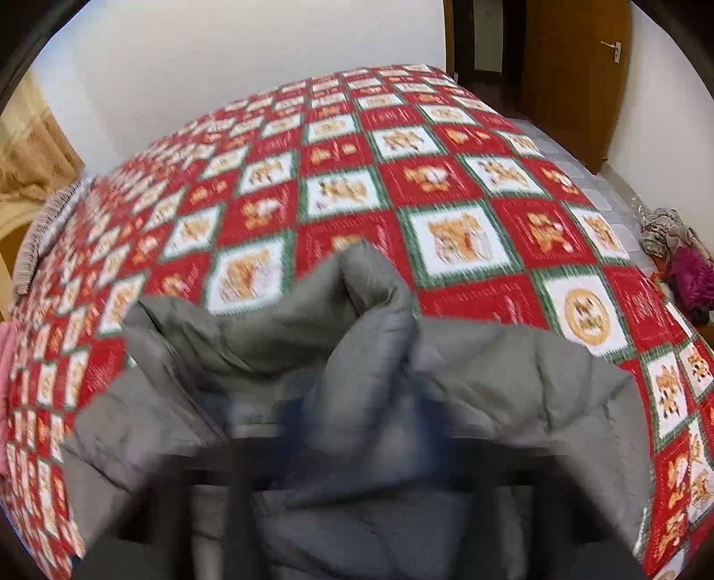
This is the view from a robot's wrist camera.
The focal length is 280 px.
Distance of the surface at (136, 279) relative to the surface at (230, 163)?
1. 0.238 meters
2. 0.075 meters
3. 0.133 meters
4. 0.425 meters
1
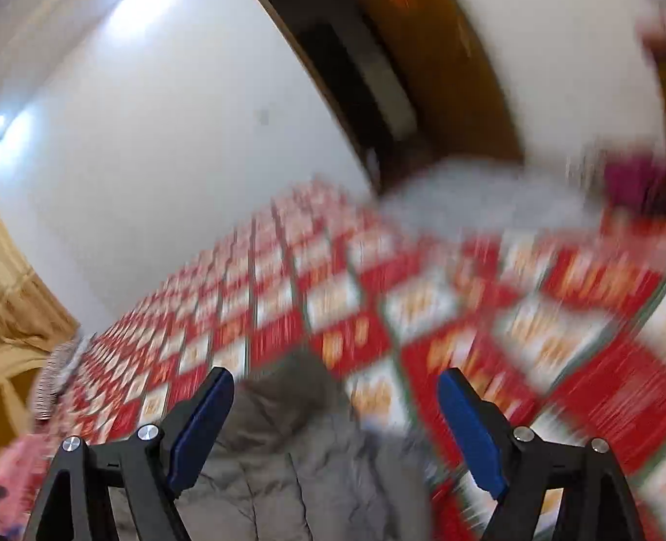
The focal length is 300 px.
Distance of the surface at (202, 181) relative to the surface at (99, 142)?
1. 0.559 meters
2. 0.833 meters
2
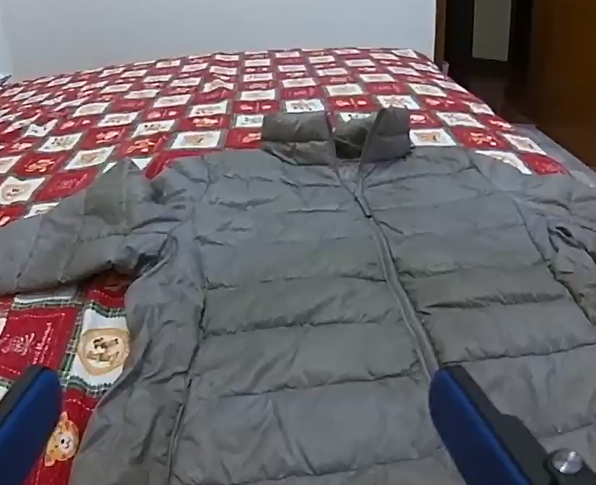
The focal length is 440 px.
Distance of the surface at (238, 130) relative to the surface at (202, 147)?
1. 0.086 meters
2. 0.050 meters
1
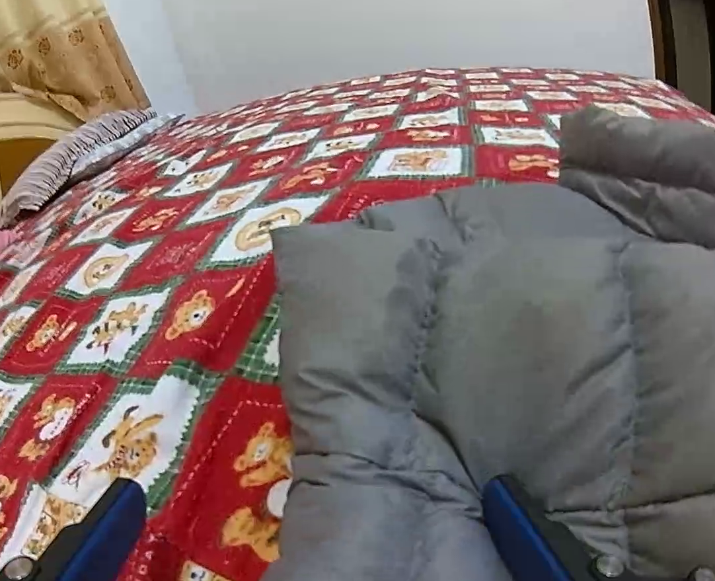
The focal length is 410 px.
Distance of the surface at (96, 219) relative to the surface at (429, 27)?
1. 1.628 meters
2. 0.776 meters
1
